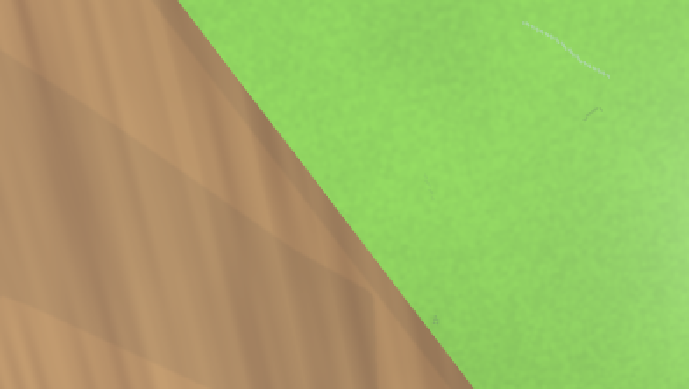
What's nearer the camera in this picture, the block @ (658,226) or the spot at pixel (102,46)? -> block @ (658,226)
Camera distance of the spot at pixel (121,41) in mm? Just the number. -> 135
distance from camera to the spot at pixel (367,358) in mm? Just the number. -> 143
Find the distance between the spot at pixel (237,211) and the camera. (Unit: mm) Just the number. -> 139
